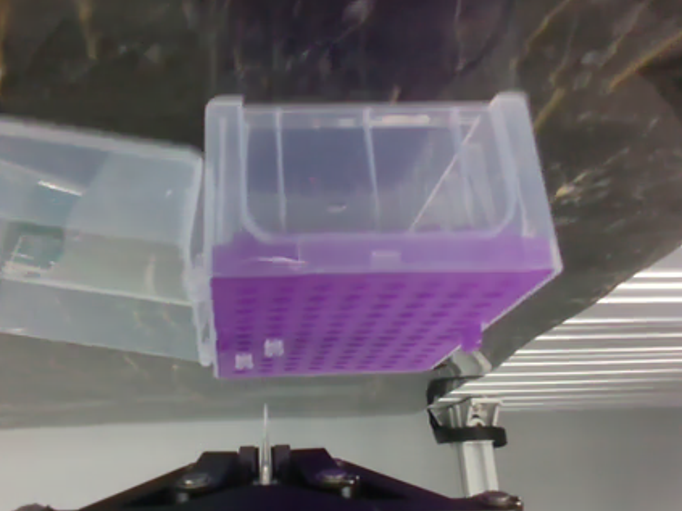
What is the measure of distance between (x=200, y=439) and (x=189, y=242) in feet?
2.10

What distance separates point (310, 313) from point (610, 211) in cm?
12.6

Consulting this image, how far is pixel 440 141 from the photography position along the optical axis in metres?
0.18

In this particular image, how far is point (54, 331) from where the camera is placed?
0.862 ft

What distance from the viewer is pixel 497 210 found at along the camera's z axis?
0.558ft

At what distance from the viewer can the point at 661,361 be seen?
1.816 feet

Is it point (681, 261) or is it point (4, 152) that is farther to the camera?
point (681, 261)

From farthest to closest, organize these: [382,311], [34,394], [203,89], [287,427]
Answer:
[287,427]
[34,394]
[382,311]
[203,89]

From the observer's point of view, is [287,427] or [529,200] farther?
[287,427]

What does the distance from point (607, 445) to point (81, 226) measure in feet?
2.72

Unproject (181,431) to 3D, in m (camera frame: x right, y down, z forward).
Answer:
(-0.168, 0.185, 0.755)

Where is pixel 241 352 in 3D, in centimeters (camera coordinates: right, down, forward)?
(-3.1, 3.0, 22.5)

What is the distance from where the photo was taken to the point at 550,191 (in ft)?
0.79

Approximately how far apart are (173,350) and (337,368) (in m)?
0.06

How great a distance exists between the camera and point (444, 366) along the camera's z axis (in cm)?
51.3

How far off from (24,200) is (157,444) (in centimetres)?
64.4

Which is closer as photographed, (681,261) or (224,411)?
(681,261)

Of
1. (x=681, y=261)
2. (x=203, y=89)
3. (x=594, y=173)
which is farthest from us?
(x=681, y=261)

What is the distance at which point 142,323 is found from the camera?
0.27 meters

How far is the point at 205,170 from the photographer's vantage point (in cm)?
16.5

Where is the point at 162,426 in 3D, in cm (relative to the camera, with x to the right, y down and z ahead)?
(-18.7, 17.9, 74.8)

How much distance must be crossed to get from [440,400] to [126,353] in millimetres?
343

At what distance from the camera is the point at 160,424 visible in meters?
0.75
